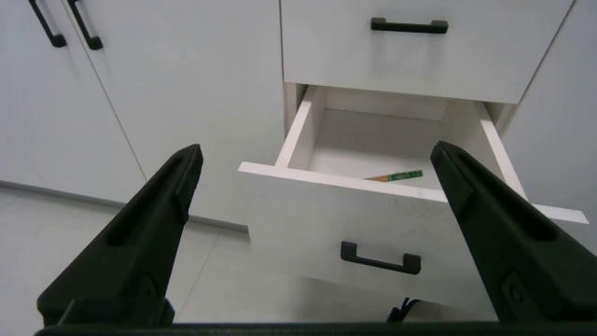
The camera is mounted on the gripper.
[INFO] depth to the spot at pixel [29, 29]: 0.57 meters
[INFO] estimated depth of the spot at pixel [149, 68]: 0.57 meters
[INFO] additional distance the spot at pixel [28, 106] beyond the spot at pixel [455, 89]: 0.23 meters
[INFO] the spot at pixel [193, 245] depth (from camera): 0.88 meters
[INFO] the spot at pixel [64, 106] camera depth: 0.68 meters
